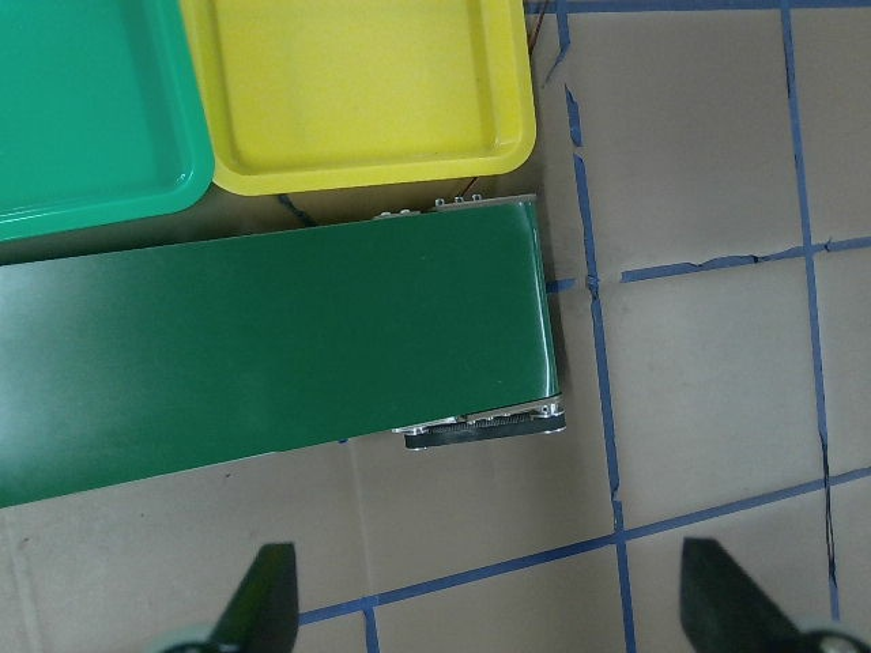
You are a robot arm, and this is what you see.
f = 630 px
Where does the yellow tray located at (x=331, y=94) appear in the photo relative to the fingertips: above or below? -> The yellow tray located at (x=331, y=94) appears above the fingertips in the photo.
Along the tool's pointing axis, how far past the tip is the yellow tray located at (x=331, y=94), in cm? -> 35.6 centimetres ahead.
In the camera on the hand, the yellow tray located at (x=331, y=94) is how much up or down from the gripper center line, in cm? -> 20.9 centimetres up in the tool frame.
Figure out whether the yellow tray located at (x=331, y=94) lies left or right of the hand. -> From what I can see, left.
